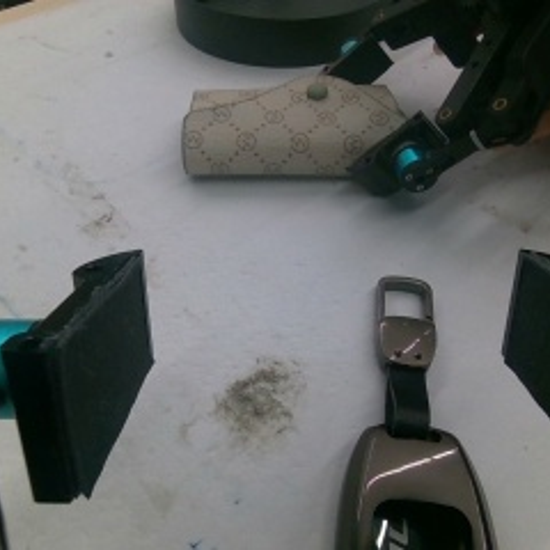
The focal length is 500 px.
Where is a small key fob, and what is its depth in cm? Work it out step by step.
Pixel: (413, 503)
Edge pixels: (344, 488), (477, 488)
Apparent span = 477 - 344 = 133 px
Physical span ≈ 3.6 cm
Depth = focal length × physical span / apparent span = 500 × 3.6 / 133 = 13.5 cm
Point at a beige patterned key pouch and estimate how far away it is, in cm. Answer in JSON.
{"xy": [296, 129], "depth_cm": 22.9}
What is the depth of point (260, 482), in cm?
15.1
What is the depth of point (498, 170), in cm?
25.3
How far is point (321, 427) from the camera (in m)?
0.163
